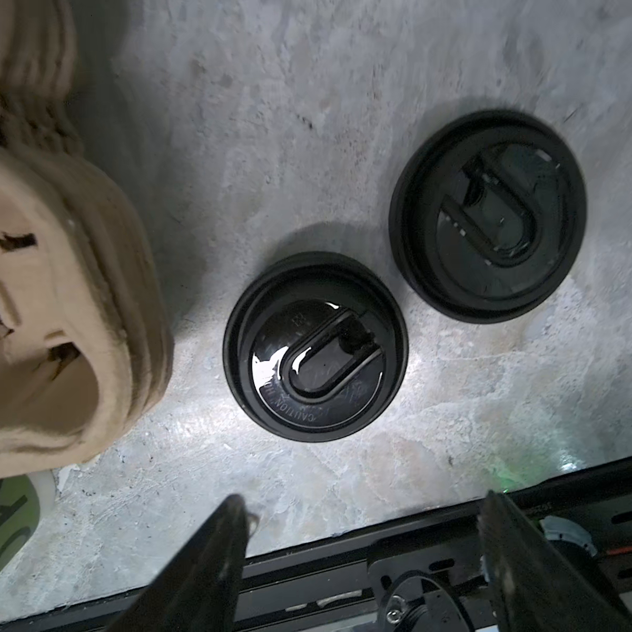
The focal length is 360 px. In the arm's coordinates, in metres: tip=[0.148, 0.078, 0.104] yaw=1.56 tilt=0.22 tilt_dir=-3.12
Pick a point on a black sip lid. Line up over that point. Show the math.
Black sip lid: pixel (315, 341)
Where the gripper would land: (360, 383)
Offset right in the picture ≈ -0.019 m
Offset up in the picture ≈ 0.021 m
Picture right, in the arm's axes = (cos(yaw), sin(yaw)) = (cos(1.56), sin(1.56)) = (0.011, 1.000)
Picture up, in the arm's axes = (-sin(yaw), cos(yaw)) = (-1.000, 0.011)
Move = offset right × picture right + offset up × picture up = -0.019 × (0.011, 1.000) + 0.021 × (-1.000, 0.011) = (-0.021, -0.019) m
New position = tip + move = (0.148, 0.078) + (-0.021, -0.019) = (0.127, 0.059) m
Distance to move = √((-0.021)² + (-0.019)²) = 0.028 m
Lined up to begin with (within 0.02 m)? 0.028 ≥ 0.02, so no
